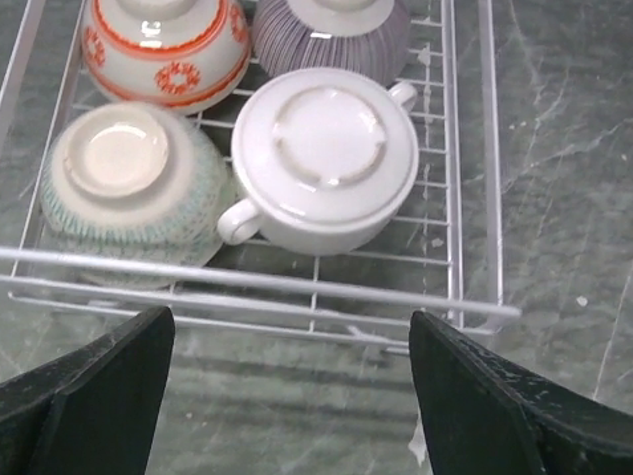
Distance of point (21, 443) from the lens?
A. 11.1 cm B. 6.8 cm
B
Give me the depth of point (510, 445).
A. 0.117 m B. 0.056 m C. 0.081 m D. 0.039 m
C
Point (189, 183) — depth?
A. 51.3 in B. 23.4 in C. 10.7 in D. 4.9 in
C
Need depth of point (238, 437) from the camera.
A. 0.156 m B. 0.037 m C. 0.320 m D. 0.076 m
C
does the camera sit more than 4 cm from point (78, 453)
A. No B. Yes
B
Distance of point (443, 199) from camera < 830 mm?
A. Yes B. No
A
